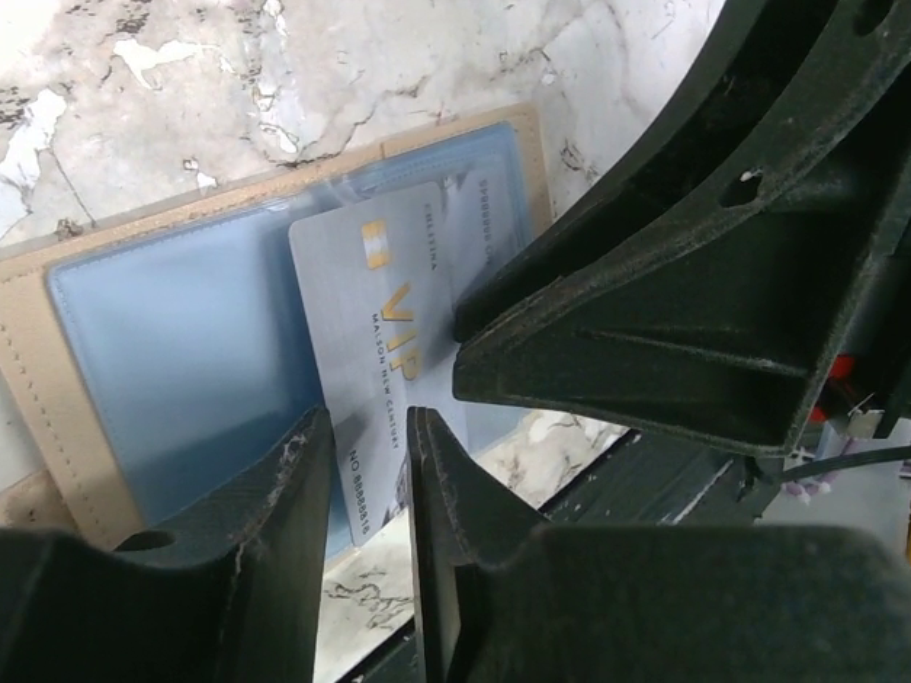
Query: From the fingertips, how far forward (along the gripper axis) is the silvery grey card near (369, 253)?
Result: 4.0 centimeters in the pointing direction.
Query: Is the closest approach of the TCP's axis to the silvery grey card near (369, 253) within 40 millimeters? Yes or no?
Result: yes
